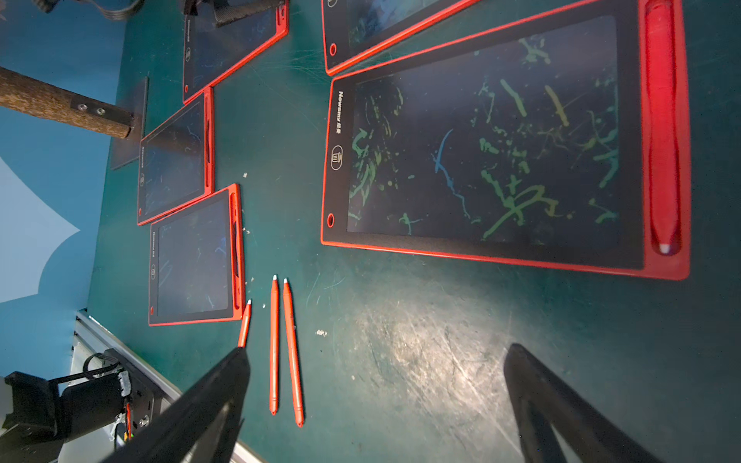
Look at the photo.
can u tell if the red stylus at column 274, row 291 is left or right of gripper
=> left
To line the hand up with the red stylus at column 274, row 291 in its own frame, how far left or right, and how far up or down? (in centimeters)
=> left: 9.8 cm, down: 9.1 cm
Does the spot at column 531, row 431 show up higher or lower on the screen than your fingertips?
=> lower
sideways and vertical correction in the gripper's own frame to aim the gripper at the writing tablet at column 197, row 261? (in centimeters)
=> left: 23.0 cm, down: 11.2 cm
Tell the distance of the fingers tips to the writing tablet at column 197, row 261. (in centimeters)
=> 33.4 cm
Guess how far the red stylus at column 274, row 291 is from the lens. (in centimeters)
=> 26.0 cm
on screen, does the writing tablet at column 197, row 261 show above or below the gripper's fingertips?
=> above
